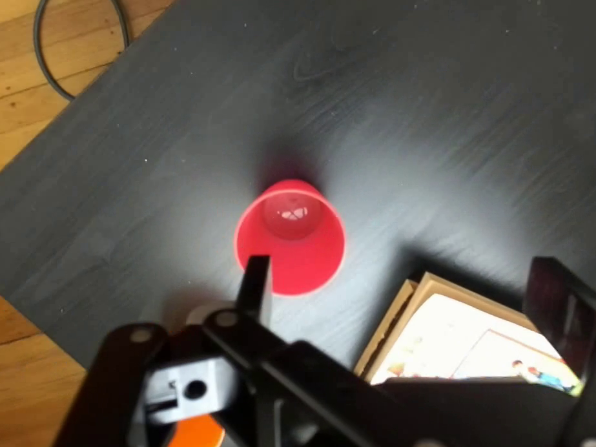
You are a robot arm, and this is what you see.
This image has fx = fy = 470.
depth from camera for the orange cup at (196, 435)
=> ~38.3 cm
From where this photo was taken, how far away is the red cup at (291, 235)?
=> ~40.9 cm
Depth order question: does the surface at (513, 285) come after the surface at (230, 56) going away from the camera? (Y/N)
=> Y
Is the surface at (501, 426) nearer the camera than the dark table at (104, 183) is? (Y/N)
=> Y
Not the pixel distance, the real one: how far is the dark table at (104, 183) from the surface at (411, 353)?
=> ~28.8 cm
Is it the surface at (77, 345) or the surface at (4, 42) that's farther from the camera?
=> The surface at (4, 42)
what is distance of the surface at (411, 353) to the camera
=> ~38.8 cm
